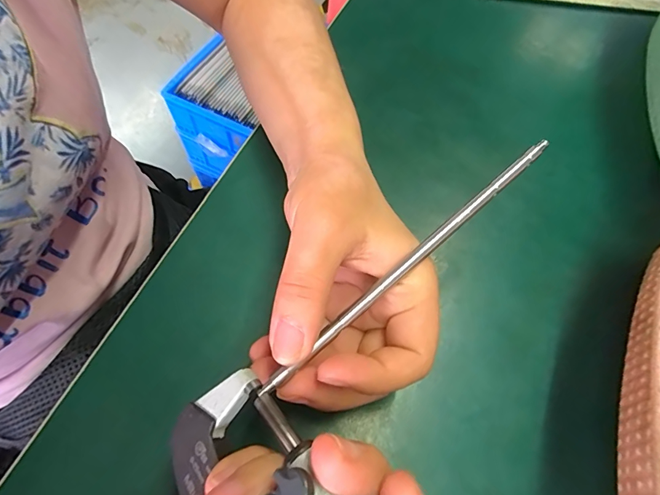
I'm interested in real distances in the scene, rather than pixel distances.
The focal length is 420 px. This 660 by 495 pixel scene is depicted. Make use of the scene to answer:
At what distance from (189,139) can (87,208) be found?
27.86 inches

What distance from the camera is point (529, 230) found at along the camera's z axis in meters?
0.26

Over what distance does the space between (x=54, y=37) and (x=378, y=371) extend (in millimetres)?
221

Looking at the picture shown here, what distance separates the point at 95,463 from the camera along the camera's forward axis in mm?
193

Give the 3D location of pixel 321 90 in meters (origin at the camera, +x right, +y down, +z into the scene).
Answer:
(-0.004, -0.083, 0.219)

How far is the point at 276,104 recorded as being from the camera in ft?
0.77

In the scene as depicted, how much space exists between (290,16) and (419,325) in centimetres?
20.2

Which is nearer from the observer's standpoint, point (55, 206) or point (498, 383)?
point (498, 383)

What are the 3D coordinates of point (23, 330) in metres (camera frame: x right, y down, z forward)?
(-0.187, 0.051, 0.258)

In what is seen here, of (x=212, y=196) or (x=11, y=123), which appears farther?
(x=212, y=196)

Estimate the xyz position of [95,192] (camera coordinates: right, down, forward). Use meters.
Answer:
(-0.165, -0.039, 0.294)

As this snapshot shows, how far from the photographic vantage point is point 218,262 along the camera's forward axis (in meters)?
0.24

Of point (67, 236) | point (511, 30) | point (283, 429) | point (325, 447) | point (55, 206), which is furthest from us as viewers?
point (511, 30)

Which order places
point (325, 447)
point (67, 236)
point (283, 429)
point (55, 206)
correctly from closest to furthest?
point (325, 447)
point (283, 429)
point (55, 206)
point (67, 236)

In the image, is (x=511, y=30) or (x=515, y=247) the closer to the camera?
(x=515, y=247)

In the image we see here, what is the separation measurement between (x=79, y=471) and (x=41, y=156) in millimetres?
155

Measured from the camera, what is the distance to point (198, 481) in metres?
0.15

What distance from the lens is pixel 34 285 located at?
27.0cm

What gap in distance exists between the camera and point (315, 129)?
204mm

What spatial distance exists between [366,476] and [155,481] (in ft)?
0.38

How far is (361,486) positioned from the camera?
12.2cm

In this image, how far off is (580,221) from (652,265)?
5.0cm

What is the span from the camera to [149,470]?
19.1 cm
